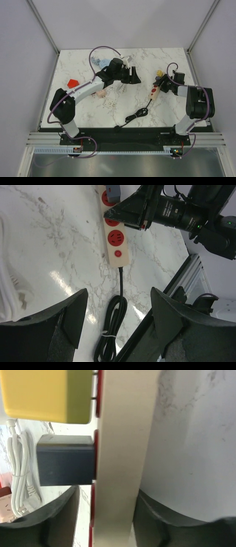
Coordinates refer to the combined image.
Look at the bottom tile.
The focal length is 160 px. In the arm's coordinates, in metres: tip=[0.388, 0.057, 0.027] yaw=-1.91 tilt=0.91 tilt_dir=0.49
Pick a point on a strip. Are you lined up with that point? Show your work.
Strip: pixel (120, 470)
Where the gripper would land if lowered vertically: (119, 482)
Error right in the picture ≈ 0.035 m
Error up in the picture ≈ 0.030 m
Picture right, in the arm's axes = (cos(yaw), sin(yaw)) = (cos(-1.91), sin(-1.91)) = (-0.333, -0.943)
Picture up, in the arm's axes = (-sin(yaw), cos(yaw)) = (0.943, -0.333)
Move = error right × picture right + error up × picture up = 0.035 × (-0.333, -0.943) + 0.030 × (0.943, -0.333) = (0.017, -0.043) m
New position = tip + move = (0.388, 0.057) + (0.017, -0.043) = (0.405, 0.014) m
Distance to move = √(0.017² + (-0.043)²) = 0.046 m
Lined up (within 0.02 m)? 0.046 ≥ 0.02, so no
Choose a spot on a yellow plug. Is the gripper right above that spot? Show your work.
Yellow plug: pixel (44, 392)
Where the gripper would land if lowered vertically: (119, 482)
Error right in the picture ≈ 0.008 m, after correcting for the viewing angle (in raw pixels, the point is left of the landing spot)
Error up in the picture ≈ 0.075 m
Picture right, in the arm's axes = (cos(yaw), sin(yaw)) = (cos(-1.91), sin(-1.91)) = (-0.333, -0.943)
Picture up, in the arm's axes = (-sin(yaw), cos(yaw)) = (0.943, -0.333)
Move = error right × picture right + error up × picture up = 0.008 × (-0.333, -0.943) + 0.075 × (0.943, -0.333) = (0.068, -0.033) m
New position = tip + move = (0.388, 0.057) + (0.068, -0.033) = (0.456, 0.024) m
Distance to move = √(0.068² + (-0.033)²) = 0.076 m
Lined up (within 0.02 m)? 0.076 ≥ 0.02, so no
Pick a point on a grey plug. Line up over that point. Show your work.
Grey plug: pixel (65, 459)
Where the gripper would land if lowered vertically: (119, 482)
Error right in the picture ≈ 0.013 m, after correcting for the viewing angle (in raw pixels, the point is left of the landing spot)
Error up in the picture ≈ 0.038 m
Picture right, in the arm's axes = (cos(yaw), sin(yaw)) = (cos(-1.91), sin(-1.91)) = (-0.333, -0.943)
Picture up, in the arm's axes = (-sin(yaw), cos(yaw)) = (0.943, -0.333)
Move = error right × picture right + error up × picture up = 0.013 × (-0.333, -0.943) + 0.038 × (0.943, -0.333) = (0.032, -0.025) m
New position = tip + move = (0.388, 0.057) + (0.032, -0.025) = (0.420, 0.032) m
Distance to move = √(0.032² + (-0.025)²) = 0.041 m
Already lined up (within 0.02 m)? 0.041 ≥ 0.02, so no
